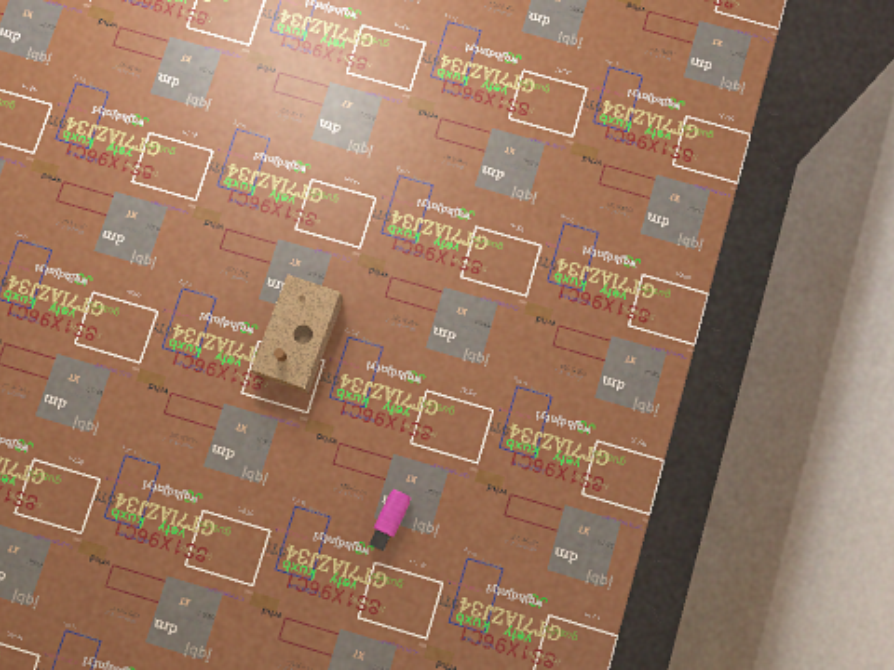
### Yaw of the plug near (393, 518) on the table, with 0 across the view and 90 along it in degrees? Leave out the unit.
65

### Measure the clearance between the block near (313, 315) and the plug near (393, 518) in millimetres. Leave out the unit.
113

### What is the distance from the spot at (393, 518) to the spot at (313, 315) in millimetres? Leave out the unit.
187

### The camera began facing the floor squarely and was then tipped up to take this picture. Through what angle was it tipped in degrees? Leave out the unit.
10

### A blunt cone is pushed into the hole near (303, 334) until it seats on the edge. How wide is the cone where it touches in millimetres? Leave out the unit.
17

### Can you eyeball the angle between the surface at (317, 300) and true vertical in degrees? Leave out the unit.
90

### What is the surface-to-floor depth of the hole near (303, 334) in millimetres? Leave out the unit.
11

